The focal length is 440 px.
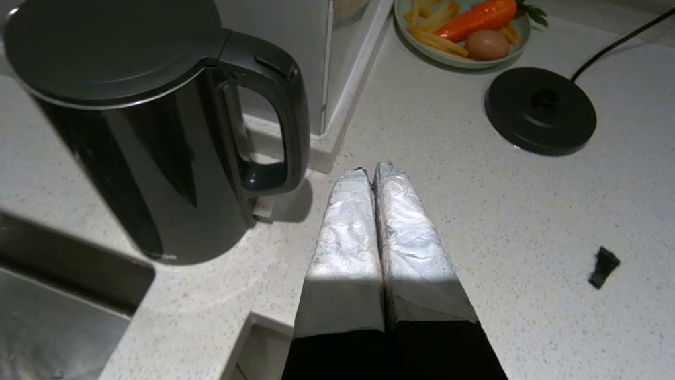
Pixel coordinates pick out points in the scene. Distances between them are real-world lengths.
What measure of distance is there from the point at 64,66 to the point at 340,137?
31.4 cm

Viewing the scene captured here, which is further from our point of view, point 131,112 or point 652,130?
point 652,130

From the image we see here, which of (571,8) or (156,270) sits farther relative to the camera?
(571,8)

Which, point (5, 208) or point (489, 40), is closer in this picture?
point (5, 208)

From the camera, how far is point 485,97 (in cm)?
59.1

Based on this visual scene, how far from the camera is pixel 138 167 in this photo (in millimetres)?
286

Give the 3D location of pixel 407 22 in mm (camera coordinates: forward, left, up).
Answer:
(644, -103, 244)

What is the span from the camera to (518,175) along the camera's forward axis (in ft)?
1.742

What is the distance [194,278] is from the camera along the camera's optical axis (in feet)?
1.392

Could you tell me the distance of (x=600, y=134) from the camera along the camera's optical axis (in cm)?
57.6

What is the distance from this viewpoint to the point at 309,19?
13.64 inches

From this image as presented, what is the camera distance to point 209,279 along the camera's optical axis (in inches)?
16.74

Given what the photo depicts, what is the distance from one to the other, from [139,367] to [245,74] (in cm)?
27.8

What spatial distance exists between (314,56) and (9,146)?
362 mm

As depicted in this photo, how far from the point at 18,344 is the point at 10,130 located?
0.813ft

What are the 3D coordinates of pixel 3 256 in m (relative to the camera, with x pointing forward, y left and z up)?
(0.532, 0.416, -0.083)

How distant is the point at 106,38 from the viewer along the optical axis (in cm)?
25.8
